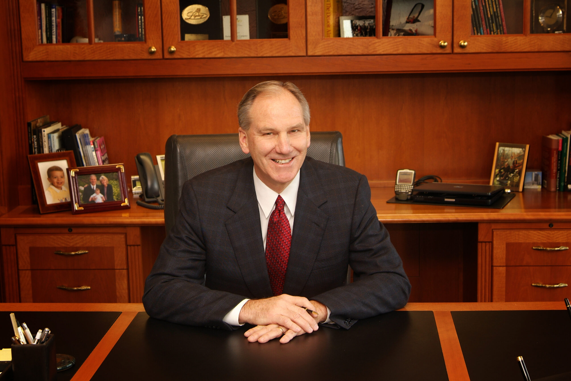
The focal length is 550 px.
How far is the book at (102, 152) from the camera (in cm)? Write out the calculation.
Endpoints: (98, 137), (104, 164)
True size: about 13.7 cm
Apparent size = sqrt((104 - 98)^2 + (164 - 137)^2) = 28 px
Distance from the camera = focal length * true size / apparent size = 550 * 13.7 / 28 = 269.1 cm
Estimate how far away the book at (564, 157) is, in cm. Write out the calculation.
Endpoints: (564, 130), (564, 190)
True size: about 27.6 cm
Apparent size = 190 - 130 = 60 px
Distance from the camera = focal length * true size / apparent size = 550 * 27.6 / 60 = 253.0 cm
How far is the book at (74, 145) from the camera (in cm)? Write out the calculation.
Endpoints: (75, 124), (77, 166)
True size: about 19.3 cm
Apparent size = sqrt((77 - 75)^2 + (166 - 124)^2) = 42 px
Distance from the camera = focal length * true size / apparent size = 550 * 19.3 / 42 = 252.7 cm
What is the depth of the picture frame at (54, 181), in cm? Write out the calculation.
Endpoints: (51, 152), (51, 212)
True size: about 25.9 cm
Apparent size = 212 - 152 = 60 px
Distance from the camera = focal length * true size / apparent size = 550 * 25.9 / 60 = 237.4 cm
